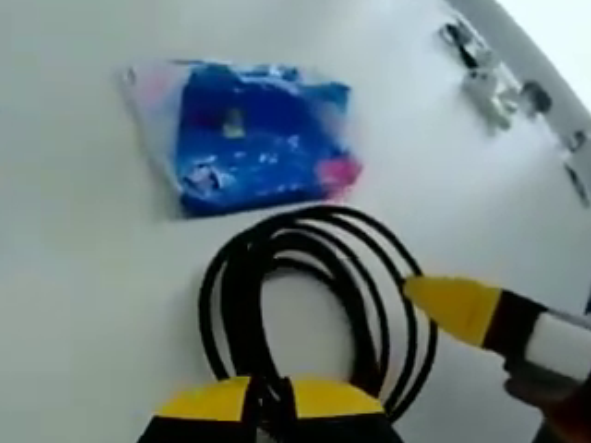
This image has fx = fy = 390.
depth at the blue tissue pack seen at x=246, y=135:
21.6 cm
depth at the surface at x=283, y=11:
36.2 cm
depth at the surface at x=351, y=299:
20.3 cm
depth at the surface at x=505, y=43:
178.2 cm
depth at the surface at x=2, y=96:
14.7 cm
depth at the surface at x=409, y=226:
28.3 cm
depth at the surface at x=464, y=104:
56.0 cm
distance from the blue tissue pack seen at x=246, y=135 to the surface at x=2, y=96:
13.6 cm
